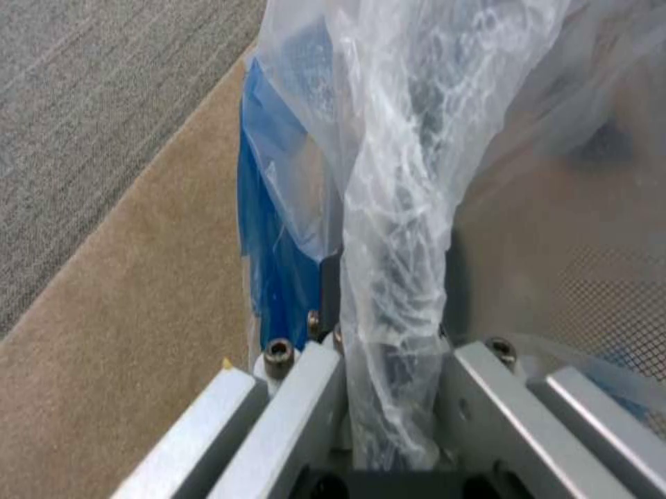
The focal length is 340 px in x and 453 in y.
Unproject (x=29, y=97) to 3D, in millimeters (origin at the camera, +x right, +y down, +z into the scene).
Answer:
(-461, -180, 513)

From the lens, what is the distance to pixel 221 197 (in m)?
0.473

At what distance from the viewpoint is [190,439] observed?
2.72 inches

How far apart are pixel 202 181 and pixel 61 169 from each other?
199mm

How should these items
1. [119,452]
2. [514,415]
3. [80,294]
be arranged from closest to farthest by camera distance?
[514,415] < [119,452] < [80,294]

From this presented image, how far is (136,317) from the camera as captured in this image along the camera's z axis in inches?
15.92

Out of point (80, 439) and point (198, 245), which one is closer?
point (80, 439)

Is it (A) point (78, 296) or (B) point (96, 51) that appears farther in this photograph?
(B) point (96, 51)

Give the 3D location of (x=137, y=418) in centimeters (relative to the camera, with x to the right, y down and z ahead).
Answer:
(-21.0, 13.6, 36.6)

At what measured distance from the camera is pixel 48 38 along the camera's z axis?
559mm

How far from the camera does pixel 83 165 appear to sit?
1.567ft

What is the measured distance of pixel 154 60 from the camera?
1.843 feet

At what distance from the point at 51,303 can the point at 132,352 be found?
0.373ft

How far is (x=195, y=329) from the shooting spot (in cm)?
40.6

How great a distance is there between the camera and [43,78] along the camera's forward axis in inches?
20.82

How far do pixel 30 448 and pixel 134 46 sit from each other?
0.474m

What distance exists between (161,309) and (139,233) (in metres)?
0.092

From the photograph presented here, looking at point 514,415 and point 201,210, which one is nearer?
point 514,415

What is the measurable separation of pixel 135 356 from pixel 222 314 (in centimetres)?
10.2

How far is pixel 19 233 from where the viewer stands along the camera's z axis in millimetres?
433

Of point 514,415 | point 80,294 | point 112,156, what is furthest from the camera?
point 112,156

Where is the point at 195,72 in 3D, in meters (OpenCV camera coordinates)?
(-0.224, -0.226, 0.558)

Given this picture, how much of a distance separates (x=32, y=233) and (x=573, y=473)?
0.573 m
